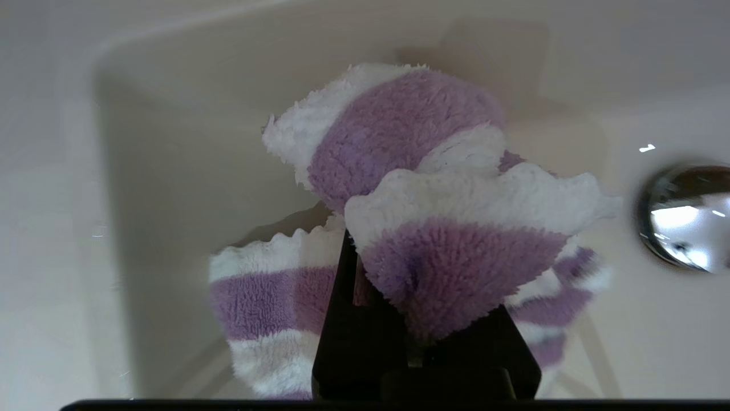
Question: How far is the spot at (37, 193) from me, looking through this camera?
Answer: The camera is 0.238 meters from the spot at (37, 193).

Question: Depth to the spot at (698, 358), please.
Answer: 0.226 meters, roughly.

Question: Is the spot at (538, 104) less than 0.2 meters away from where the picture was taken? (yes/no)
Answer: No.

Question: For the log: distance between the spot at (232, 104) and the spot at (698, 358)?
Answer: 0.320 meters

